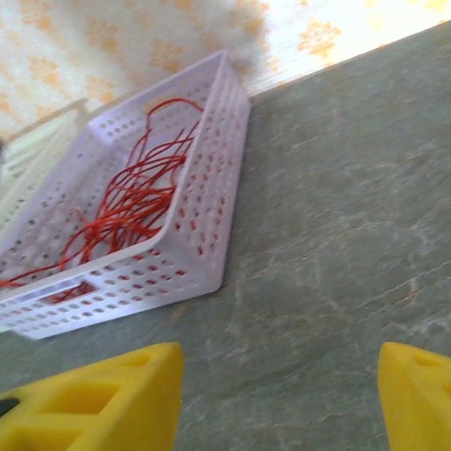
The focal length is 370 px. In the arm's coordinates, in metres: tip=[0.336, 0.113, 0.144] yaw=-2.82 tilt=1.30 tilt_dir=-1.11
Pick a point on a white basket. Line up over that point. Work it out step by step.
White basket: pixel (175, 267)
Where the gripper would land: below the image
Offset right in the image ≈ -0.126 m
Offset up in the image ≈ 0.132 m
Image right, in the arm's axes = (cos(yaw), sin(yaw)) = (cos(-2.82), sin(-2.82)) = (-0.949, -0.316)
Image up, in the arm's axes = (-sin(yaw), cos(yaw)) = (0.316, -0.949)
Move = offset right · image right + offset up · image up = -0.126 · (-0.949, -0.316) + 0.132 · (0.316, -0.949) = (0.161, -0.085) m
Goal = tip + move = (0.336, 0.113) + (0.161, -0.085) = (0.497, 0.028) m
Distance to move = √(0.161² + (-0.085)²) = 0.182 m
Already lined up (within 0.02 m)? 0.182 ≥ 0.02, so no
